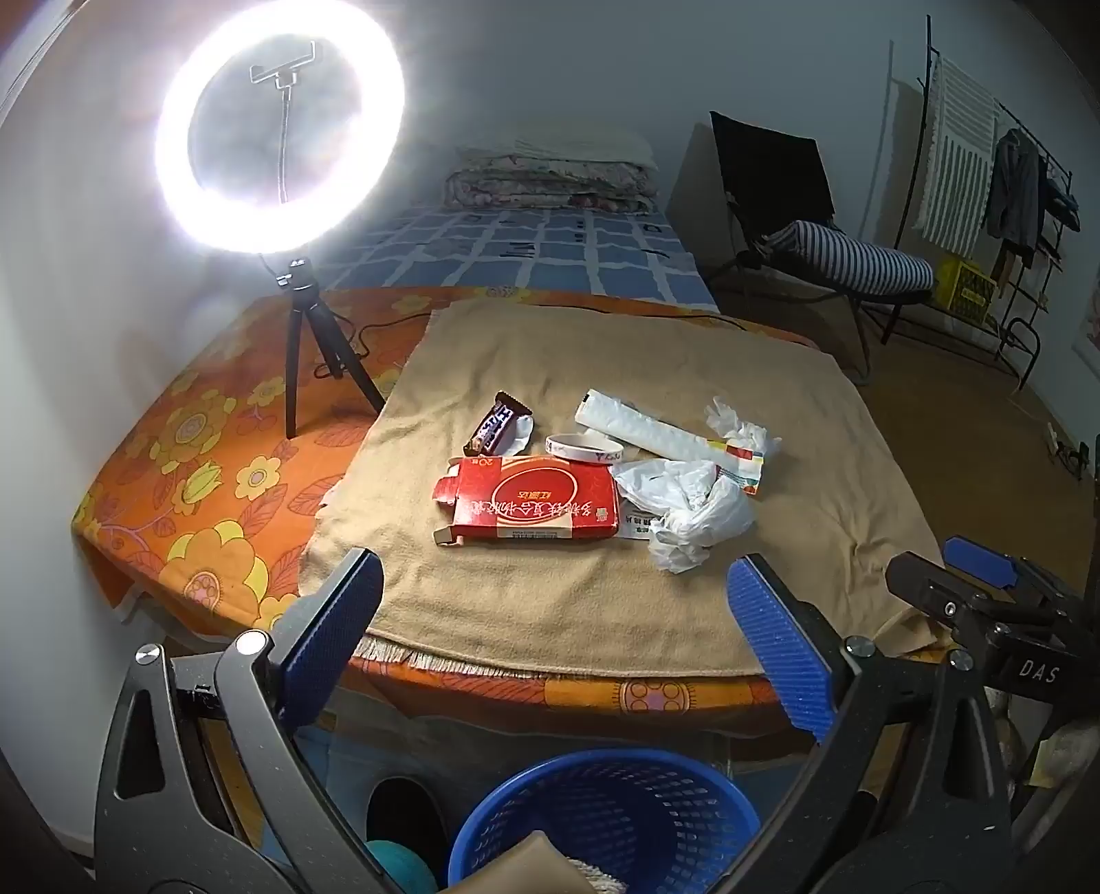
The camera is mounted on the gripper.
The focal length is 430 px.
Prompt: camera to the red box distance pls
Answer in inches. No need to be exact.
Response: About 14 inches

Prompt: camera to the beige blanket distance pls
Answer in inches. No need to be exact.
Response: About 12 inches

Prompt: So how long's the red box, in inches? No need to be exact.
Response: About 6 inches

